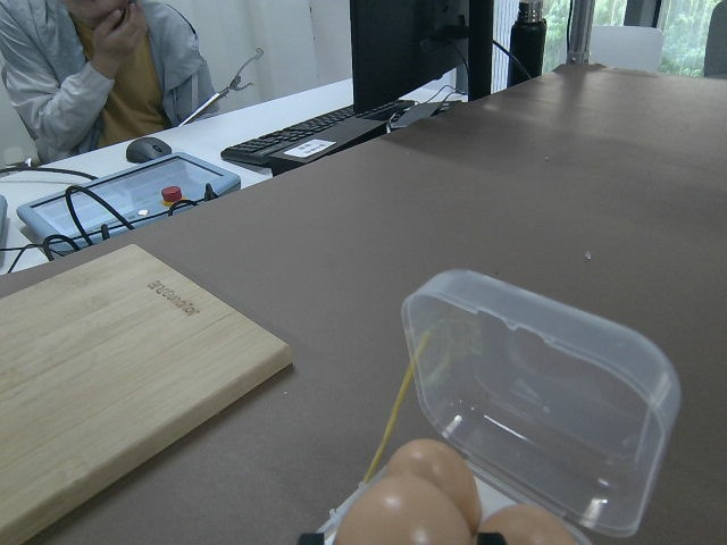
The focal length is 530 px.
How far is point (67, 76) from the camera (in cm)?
127.3
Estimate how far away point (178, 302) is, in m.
0.41
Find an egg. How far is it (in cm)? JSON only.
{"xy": [433, 460], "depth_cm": 22.2}
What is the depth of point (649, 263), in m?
0.45
